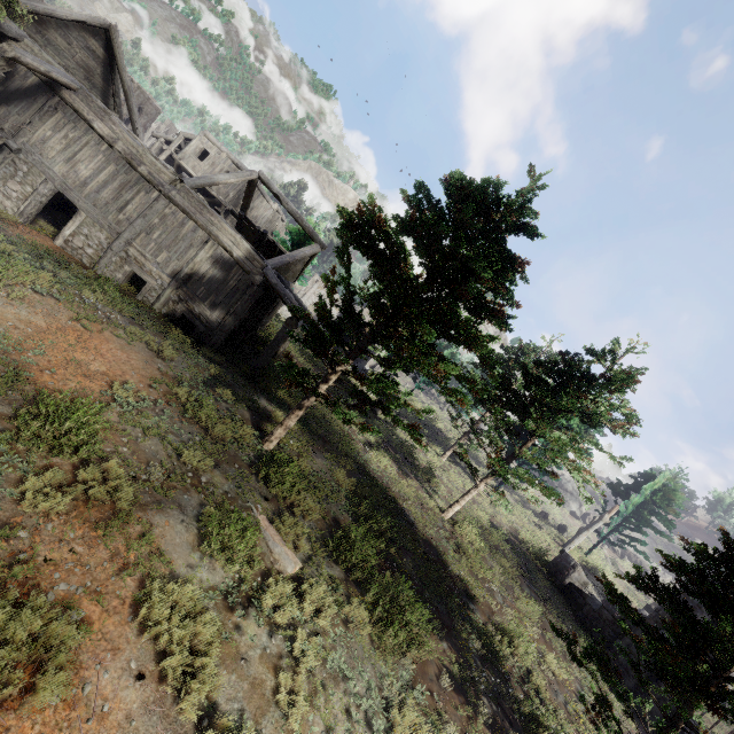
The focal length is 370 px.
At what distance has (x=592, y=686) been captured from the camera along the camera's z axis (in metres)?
9.02

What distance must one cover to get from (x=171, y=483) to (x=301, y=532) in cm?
322

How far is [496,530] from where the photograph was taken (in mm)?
21219

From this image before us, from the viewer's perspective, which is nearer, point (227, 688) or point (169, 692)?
point (169, 692)

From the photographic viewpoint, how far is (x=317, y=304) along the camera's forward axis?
9.78 meters

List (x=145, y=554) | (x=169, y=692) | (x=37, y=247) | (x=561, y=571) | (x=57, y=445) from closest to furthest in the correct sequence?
(x=169, y=692), (x=145, y=554), (x=57, y=445), (x=37, y=247), (x=561, y=571)

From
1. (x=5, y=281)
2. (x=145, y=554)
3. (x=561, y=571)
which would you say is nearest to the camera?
(x=145, y=554)

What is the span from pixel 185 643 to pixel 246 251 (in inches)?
512

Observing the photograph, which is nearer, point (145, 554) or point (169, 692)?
point (169, 692)

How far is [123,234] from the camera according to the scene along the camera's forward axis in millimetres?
13953

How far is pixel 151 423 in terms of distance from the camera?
853 cm

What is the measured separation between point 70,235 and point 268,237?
31.9 feet

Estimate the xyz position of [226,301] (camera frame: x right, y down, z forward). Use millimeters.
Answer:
(-5655, -2655, 14773)

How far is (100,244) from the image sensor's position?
14.0 meters

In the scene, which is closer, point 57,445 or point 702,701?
point 57,445

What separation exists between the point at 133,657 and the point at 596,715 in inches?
370

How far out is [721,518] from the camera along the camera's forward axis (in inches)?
2692

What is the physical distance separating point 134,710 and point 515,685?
33.2 ft

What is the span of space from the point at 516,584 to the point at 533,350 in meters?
15.8

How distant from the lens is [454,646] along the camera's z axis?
383 inches

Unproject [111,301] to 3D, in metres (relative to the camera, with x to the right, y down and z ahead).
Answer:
(-7.85, -2.03, 11.30)

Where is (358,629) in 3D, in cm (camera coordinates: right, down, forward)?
(-18, 541, 758)

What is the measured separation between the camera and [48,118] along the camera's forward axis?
44.0 ft
